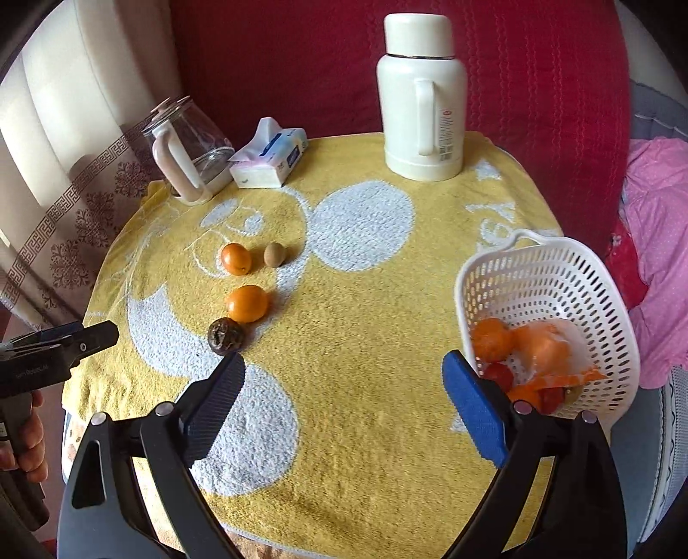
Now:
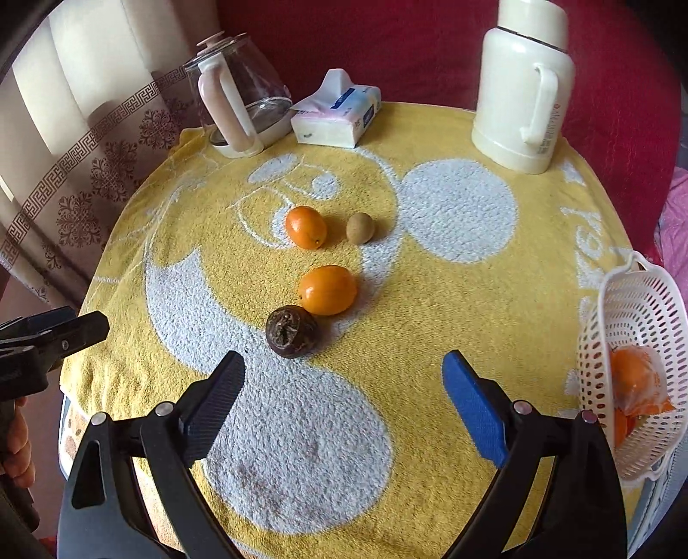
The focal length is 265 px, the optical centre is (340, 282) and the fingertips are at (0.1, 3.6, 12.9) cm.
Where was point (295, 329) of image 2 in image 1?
[223, 333]
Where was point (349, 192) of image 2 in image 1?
[271, 227]
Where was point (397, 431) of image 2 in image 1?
[300, 406]
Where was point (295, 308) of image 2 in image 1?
[225, 319]
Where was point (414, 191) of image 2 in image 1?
[322, 218]
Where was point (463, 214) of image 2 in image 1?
[361, 230]
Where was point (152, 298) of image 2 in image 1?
[133, 324]
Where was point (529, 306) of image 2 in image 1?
[419, 299]
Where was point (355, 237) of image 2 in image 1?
[269, 262]
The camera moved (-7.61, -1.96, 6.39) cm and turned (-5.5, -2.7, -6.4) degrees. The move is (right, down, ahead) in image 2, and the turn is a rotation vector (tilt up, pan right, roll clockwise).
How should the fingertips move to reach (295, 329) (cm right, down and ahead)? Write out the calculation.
In image 1: (223, 333)
Lens distortion: too large to triangulate
Estimated depth ≈ 18.9 cm
Right of the camera = (x - centre x) · depth / focal length = (295 - 340) · 18.9 / 265 = -3.2 cm
Down from the camera = (y - centre y) · depth / focal length = (329 - 282) · 18.9 / 265 = 3.4 cm
Offset = (right, down, depth) - fingertips = (-3.2, 3.4, 18.9) - (0.1, 3.6, 12.9) = (-3.3, -0.2, 6.0) cm
If I closed now, would that point be between the fingertips? no
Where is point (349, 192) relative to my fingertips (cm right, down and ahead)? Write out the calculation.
In image 1: (271, 227)
Lens distortion: too large to triangulate
Estimated depth ≈ 27.2 cm
Right of the camera ≈ 1.0 cm
Down from the camera ≈ -9.5 cm
Offset = (right, down, depth) - fingertips = (1.0, -9.5, 27.2) - (0.1, 3.6, 12.9) = (0.9, -13.1, 14.3) cm
If I closed now, would that point be between the fingertips? no
